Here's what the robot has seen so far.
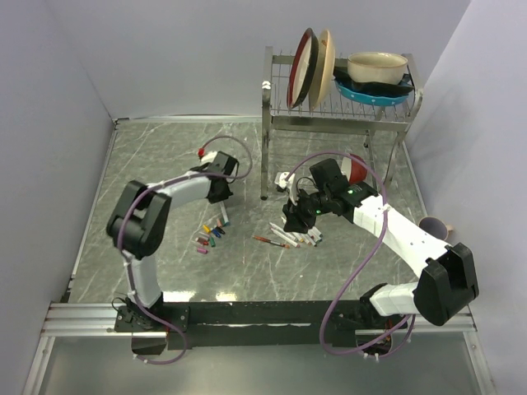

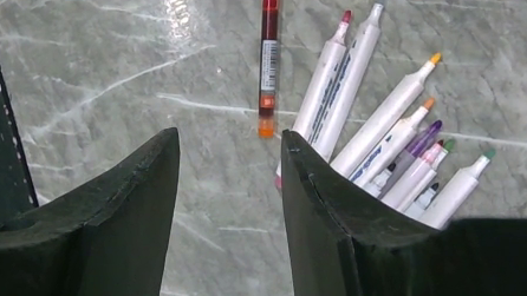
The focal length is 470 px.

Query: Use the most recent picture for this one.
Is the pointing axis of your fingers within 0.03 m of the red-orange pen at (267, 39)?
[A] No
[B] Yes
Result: A
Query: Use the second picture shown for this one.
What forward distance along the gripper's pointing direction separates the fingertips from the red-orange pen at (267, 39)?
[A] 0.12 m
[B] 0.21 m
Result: A
